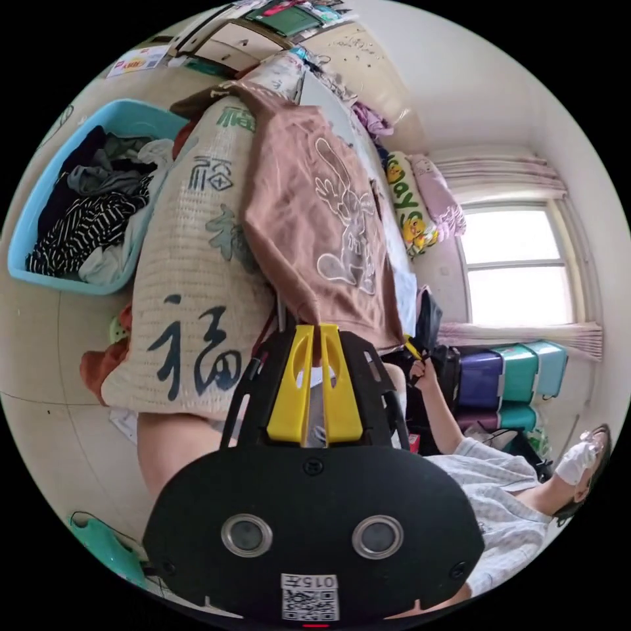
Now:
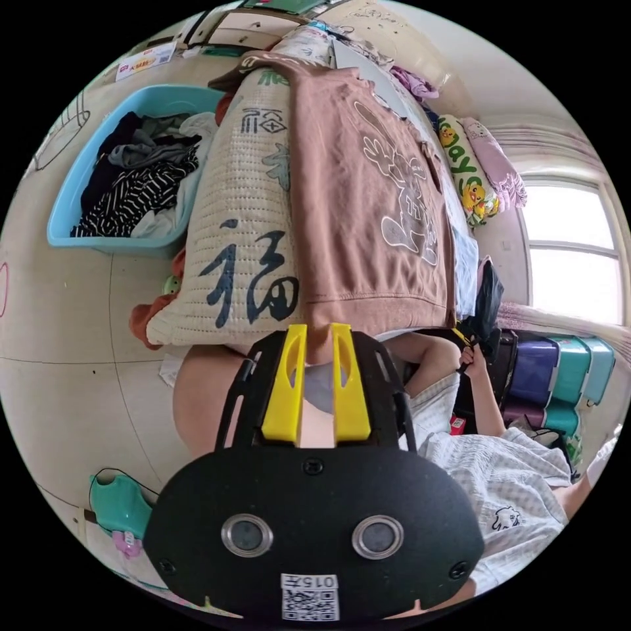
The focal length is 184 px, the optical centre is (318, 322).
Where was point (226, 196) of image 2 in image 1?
[170, 268]
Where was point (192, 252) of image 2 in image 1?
[139, 323]
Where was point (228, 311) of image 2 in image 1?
[178, 386]
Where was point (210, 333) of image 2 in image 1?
[163, 405]
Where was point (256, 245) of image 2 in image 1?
[199, 322]
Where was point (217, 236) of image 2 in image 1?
[162, 310]
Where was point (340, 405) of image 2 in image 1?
moved
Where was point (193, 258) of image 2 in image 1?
[140, 330]
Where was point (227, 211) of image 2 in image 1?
[171, 285]
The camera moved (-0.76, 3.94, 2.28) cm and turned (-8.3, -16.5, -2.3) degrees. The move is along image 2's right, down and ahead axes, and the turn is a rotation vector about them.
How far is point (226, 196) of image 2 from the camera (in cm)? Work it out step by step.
Same point in image 1: (170, 268)
Lens distortion: too large to triangulate
Depth ≈ 13.4 cm
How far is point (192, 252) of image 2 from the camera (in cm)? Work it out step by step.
Same point in image 1: (139, 323)
Lens distortion: too large to triangulate
Depth ≈ 13.8 cm
